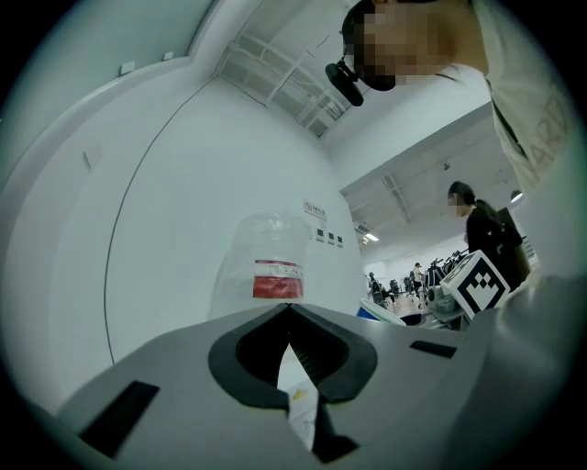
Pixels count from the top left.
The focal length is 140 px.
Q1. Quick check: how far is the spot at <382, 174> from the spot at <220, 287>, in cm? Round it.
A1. I get 188 cm.

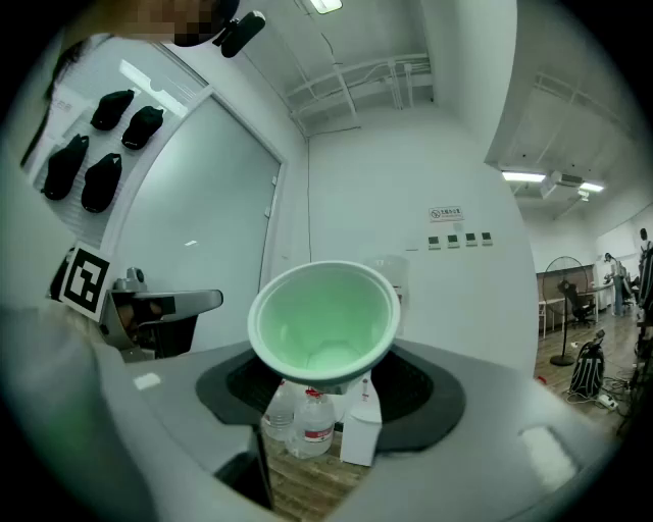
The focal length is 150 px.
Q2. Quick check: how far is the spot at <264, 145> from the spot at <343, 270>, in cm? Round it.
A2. I get 160 cm.

